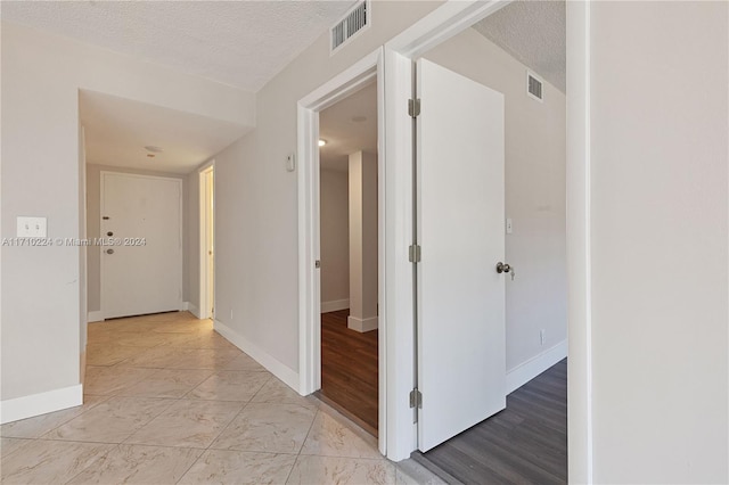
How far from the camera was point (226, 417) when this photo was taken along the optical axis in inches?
80.7

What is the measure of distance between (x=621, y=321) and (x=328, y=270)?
175 inches

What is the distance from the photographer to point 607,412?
1000mm

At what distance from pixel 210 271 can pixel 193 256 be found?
0.43 meters

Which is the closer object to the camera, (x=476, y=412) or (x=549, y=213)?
(x=476, y=412)

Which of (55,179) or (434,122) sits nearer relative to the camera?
(434,122)

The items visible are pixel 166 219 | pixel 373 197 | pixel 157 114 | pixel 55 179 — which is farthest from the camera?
pixel 166 219

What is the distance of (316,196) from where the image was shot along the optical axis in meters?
2.35

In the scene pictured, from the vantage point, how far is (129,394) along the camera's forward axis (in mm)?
2348

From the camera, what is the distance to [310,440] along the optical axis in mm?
1810

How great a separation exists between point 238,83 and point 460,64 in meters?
1.80

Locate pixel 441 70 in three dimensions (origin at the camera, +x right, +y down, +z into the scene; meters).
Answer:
(0.40, -0.89, 1.74)

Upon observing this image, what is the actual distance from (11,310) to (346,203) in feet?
13.4

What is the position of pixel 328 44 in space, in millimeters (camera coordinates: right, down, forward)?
(-221, -1215, 2076)

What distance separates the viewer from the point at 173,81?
2562mm

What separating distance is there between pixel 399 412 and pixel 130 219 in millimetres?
4702

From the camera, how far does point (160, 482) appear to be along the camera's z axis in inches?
58.7

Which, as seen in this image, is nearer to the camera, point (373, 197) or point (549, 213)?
point (549, 213)

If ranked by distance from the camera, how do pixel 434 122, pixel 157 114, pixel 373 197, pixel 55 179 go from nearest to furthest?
pixel 434 122
pixel 55 179
pixel 157 114
pixel 373 197

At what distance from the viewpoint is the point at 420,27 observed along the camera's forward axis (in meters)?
1.46

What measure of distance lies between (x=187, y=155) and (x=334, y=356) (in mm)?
2868

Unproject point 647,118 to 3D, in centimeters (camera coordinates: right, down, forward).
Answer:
(77, -34, 92)

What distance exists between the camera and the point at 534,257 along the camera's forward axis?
2.59m
